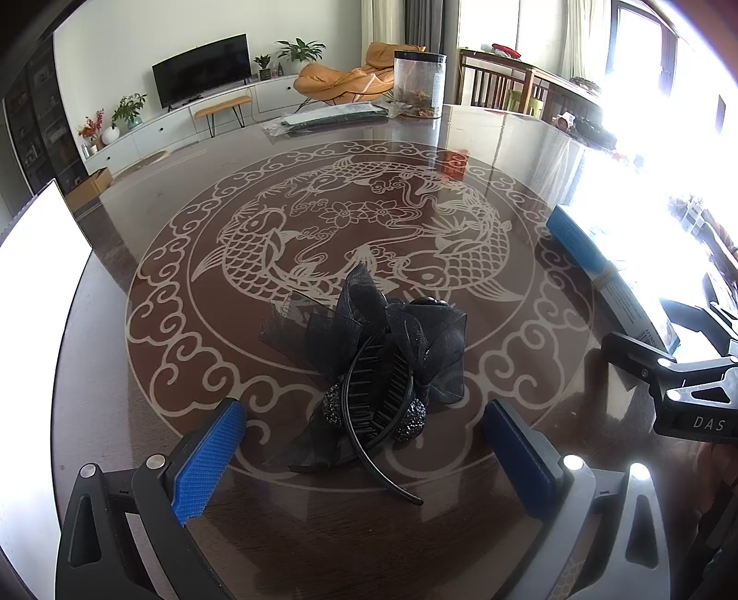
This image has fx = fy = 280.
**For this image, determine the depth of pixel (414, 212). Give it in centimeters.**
19.6 cm

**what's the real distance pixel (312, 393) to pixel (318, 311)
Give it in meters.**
0.039 m

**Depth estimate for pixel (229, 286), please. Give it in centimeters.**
15.6 cm

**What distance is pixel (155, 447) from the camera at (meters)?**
0.100 m

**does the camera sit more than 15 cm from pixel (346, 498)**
No

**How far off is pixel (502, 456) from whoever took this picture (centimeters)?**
8.7 cm

